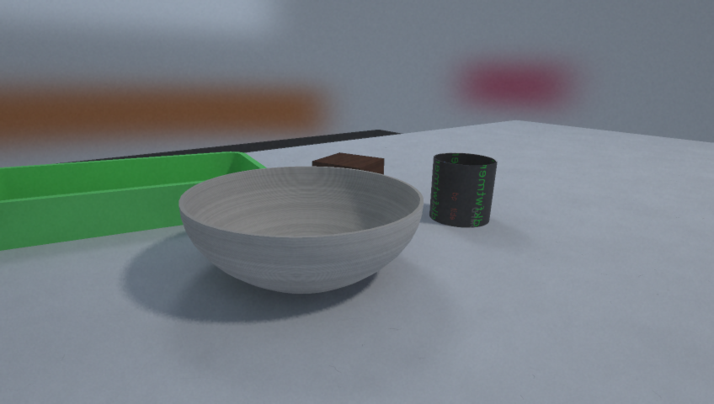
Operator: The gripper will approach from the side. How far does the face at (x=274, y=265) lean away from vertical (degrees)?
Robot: 21 deg
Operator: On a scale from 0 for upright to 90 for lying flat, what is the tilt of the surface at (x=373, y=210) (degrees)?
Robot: 35 deg
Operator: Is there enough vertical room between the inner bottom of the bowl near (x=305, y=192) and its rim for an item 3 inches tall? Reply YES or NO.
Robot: NO
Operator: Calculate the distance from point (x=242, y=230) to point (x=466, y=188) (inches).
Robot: 7 inches
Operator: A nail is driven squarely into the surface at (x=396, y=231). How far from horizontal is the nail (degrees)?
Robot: 4 deg
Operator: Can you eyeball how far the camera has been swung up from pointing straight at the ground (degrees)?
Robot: 72 deg
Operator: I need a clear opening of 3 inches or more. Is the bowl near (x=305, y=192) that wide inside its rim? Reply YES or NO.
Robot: YES
